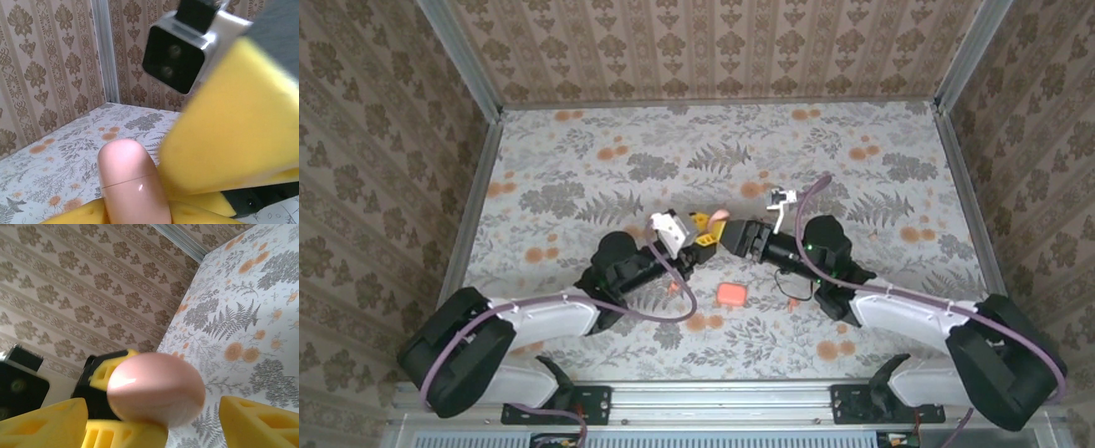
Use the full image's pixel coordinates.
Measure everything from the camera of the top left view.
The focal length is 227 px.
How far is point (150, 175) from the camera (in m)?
0.075
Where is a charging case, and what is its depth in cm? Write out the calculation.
Location: (133, 201)
Edge pixels: (106, 210), (165, 193)
Span in the image = √((165 − 106)² + (210 − 193)²) = 61 px
Actual span ≈ 2.0 cm
Depth = focal length × actual span ÷ span in the image = 227 × 2.0 ÷ 61 = 7.4 cm
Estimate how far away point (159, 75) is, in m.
0.164
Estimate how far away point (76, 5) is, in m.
0.689
